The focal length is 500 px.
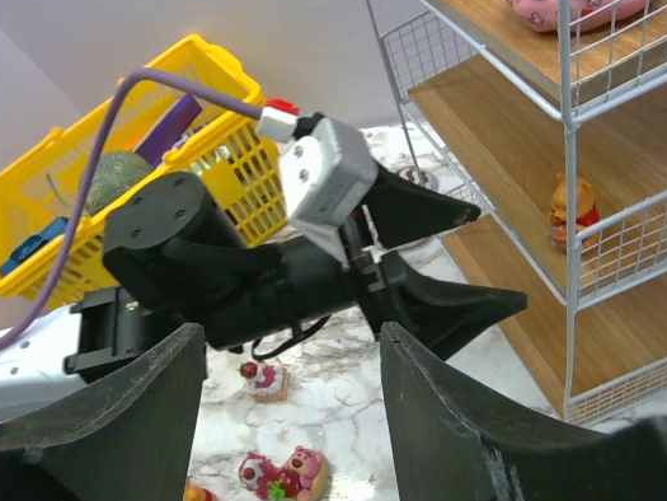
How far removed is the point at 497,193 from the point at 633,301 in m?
0.27

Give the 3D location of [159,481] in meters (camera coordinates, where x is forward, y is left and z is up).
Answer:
(0.100, 0.036, -0.048)

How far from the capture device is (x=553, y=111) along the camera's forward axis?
0.22m

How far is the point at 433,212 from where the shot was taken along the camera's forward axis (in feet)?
1.23

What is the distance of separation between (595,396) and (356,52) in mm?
615

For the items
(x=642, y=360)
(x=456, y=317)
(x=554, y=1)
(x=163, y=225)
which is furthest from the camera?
(x=642, y=360)

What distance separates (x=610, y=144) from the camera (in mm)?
387

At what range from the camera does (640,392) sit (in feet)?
1.61

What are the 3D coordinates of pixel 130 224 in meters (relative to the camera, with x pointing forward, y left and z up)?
(0.268, 0.111, 0.014)

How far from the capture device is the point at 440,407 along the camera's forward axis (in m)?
0.08

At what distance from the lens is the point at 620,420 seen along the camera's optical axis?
49.7 centimetres

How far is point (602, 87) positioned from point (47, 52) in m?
1.05

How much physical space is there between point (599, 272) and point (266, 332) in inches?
8.60

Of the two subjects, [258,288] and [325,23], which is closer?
[258,288]

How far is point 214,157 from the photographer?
68.3 cm

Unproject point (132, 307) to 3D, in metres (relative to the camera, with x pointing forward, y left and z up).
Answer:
(0.325, 0.134, -0.038)

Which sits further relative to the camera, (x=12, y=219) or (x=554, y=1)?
(x=12, y=219)

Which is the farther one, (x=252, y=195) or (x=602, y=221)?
(x=252, y=195)

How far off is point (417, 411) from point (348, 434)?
527mm

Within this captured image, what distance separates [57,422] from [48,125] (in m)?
1.10

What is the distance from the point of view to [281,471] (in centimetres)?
53.7

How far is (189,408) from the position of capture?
4.99 inches

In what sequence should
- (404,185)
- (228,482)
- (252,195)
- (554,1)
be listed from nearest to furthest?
1. (554,1)
2. (404,185)
3. (228,482)
4. (252,195)
